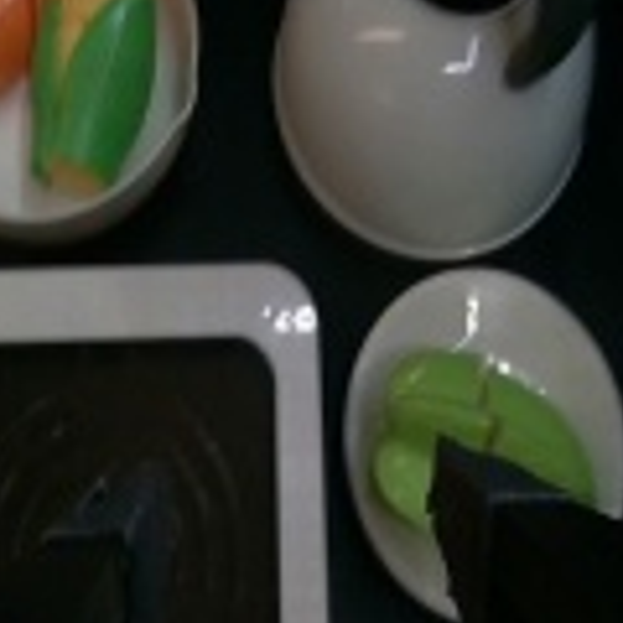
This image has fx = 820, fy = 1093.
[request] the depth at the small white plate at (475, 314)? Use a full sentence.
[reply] The small white plate at (475, 314) has a depth from the camera of 28.8 cm.
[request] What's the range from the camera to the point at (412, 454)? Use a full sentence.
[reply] From the lens, the point at (412, 454) is about 24.8 cm away.
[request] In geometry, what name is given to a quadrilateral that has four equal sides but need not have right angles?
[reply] Such a quadrilateral is called a rhombus.
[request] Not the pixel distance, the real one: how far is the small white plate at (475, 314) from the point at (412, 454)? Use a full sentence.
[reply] The segment joining the small white plate at (475, 314) and the point at (412, 454) has a length of 5.7 cm.
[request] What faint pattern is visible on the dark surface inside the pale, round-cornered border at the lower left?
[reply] Faint curved lines resembling concentric rings are visible on the dark surface.
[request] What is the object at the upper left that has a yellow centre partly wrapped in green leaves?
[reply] An ear of corn, likely a toy
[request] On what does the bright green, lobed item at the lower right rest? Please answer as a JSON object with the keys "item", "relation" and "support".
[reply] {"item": "bright green lobed item", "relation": "on", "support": "white oval dish"}
